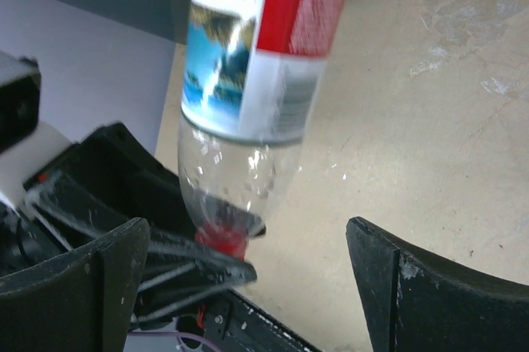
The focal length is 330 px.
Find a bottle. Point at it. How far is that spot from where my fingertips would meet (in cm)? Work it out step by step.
Where the fingertips would meet: pixel (247, 223), depth ≈ 15.0 cm
Bottle: pixel (259, 41), depth ≈ 11.6 cm
Ahead = object depth − fingertip depth = 11.6 − 15.0 = -3.4 cm
Right of the fingertips ≈ 0.5 cm
Down from the fingertips ≈ -6.7 cm
Distance = √(ahead² + right² + down²) = √((-3.4)² + 0.5² + (-6.7)²) = 7.5 cm
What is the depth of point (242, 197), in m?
0.157
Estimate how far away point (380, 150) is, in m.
0.397
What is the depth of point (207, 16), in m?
0.119
